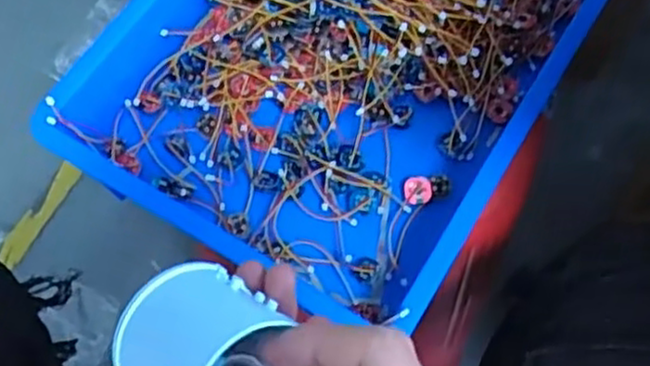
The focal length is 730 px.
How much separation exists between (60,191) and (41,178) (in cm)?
3.6

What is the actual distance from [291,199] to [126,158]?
130 mm

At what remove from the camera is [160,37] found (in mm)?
555

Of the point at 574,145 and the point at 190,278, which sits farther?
the point at 574,145

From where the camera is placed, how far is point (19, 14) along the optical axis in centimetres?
112.3

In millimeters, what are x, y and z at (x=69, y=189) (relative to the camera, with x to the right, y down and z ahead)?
(-364, 9, 1037)

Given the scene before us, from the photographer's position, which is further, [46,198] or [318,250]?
[46,198]

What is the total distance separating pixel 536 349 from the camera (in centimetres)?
44.3

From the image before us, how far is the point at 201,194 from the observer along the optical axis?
545 millimetres

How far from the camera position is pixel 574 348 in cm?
42.5

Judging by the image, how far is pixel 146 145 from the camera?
56.3cm

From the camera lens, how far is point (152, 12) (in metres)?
0.537

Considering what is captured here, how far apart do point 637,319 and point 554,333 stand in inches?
1.91

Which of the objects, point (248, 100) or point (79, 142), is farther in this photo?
point (248, 100)

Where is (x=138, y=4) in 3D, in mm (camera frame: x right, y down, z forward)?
(-133, -128, 524)

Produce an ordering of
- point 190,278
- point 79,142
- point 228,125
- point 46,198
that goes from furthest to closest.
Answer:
point 46,198
point 228,125
point 79,142
point 190,278

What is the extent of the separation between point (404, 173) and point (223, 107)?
147 mm

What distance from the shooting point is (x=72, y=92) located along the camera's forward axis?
19.87 inches

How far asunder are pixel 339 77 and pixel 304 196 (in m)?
0.099

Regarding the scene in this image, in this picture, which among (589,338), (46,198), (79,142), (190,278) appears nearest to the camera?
(190,278)

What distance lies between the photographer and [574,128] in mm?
1044

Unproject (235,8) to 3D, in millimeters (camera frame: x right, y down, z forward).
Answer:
(-70, -135, 568)

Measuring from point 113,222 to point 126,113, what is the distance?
1.671 feet
